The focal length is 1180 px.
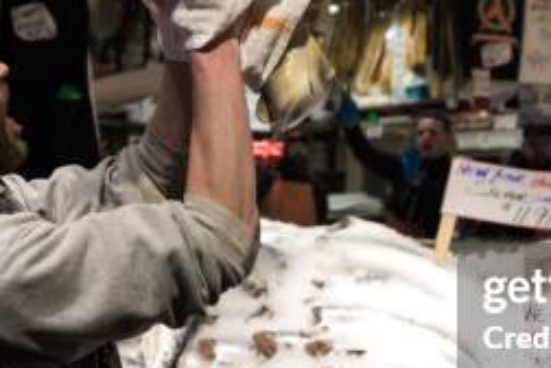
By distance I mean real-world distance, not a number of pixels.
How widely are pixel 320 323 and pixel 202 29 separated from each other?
1.86 m

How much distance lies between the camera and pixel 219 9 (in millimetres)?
1316

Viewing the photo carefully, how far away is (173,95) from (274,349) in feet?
5.06

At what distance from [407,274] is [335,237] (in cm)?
38

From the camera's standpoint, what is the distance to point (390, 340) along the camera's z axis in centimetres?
291

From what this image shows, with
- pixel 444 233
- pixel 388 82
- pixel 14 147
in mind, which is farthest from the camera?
pixel 388 82

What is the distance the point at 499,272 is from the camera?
7.76 feet

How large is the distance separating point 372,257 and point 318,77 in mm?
1761

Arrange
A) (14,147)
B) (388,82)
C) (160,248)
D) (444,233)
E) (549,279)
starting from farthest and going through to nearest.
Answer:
(388,82) → (444,233) → (549,279) → (14,147) → (160,248)

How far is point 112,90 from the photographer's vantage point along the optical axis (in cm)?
445

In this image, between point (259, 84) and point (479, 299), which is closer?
point (259, 84)

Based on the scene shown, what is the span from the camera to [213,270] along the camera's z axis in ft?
4.11

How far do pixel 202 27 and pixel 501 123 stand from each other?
5.64m

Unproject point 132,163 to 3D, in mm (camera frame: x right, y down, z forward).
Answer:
(-200, -29, 1665)

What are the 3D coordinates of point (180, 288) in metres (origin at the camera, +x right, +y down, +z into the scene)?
(-0.10, 0.11, 1.25)

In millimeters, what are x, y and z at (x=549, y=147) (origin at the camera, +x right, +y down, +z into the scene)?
(1331, -175, 5667)

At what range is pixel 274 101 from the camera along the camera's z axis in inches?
59.9

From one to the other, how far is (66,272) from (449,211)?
189 cm

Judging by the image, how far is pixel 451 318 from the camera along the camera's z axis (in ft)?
9.39

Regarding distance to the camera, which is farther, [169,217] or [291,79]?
[291,79]

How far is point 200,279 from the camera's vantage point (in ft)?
4.09

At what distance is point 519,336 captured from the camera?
2.30 m

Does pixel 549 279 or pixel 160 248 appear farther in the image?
pixel 549 279
